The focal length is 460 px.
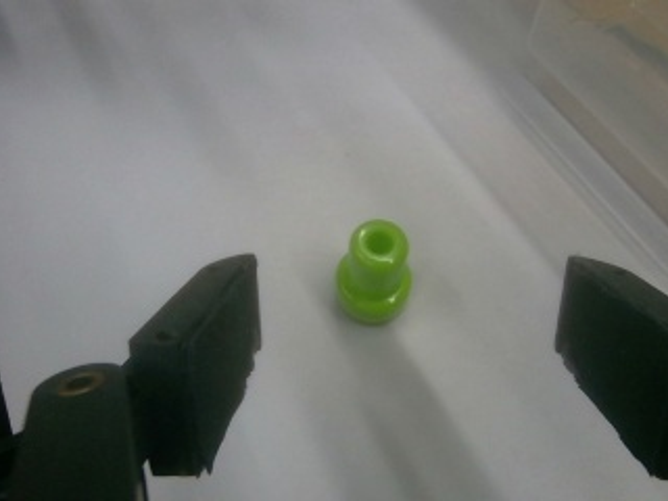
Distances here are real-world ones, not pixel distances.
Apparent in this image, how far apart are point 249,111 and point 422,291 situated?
11.2 cm

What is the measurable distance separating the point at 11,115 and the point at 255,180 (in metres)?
0.110

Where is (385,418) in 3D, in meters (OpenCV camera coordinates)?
(0.017, 0.055, 0.147)

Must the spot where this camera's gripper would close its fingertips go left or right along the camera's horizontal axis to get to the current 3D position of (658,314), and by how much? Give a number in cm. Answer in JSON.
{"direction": "right", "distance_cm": 3.5}

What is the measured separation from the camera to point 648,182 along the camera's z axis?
0.190 m

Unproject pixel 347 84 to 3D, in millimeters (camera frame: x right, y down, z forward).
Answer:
(7, -79, 216)

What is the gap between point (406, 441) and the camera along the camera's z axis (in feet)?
0.472

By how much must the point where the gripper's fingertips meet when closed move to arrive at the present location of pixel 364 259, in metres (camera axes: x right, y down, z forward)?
(-0.008, -0.004, 0.021)

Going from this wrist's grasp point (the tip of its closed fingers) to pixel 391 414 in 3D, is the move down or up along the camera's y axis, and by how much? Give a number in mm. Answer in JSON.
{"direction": "down", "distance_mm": 47}

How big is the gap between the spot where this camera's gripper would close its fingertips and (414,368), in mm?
56

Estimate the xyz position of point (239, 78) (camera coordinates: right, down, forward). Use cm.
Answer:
(-4.4, -8.1, 21.7)

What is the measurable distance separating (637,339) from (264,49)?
0.211 metres

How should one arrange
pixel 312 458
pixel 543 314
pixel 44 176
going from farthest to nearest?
pixel 44 176 > pixel 543 314 > pixel 312 458

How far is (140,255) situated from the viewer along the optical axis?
17.3 centimetres

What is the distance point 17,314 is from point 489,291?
16.7 cm

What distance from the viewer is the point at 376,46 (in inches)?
9.01

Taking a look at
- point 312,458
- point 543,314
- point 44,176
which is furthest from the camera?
point 44,176

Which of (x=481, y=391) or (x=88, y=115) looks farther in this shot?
(x=88, y=115)

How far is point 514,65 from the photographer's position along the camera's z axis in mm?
224

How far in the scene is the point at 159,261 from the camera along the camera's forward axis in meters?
0.172

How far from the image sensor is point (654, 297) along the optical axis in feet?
0.245

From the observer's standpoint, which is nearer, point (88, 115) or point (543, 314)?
point (543, 314)

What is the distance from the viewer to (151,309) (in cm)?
16.3

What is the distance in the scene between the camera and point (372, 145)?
0.653ft

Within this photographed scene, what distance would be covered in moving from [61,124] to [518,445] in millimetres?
220

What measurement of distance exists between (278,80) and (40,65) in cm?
10.9

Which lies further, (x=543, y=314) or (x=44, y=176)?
(x=44, y=176)
